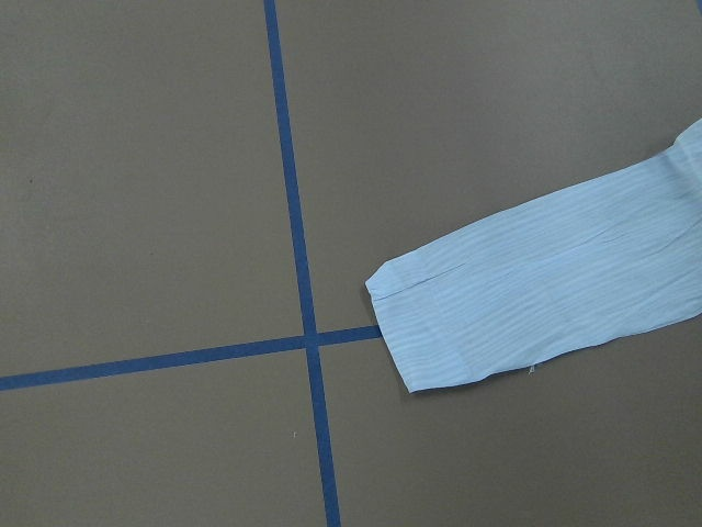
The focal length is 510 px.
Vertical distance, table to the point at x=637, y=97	0.0 centimeters
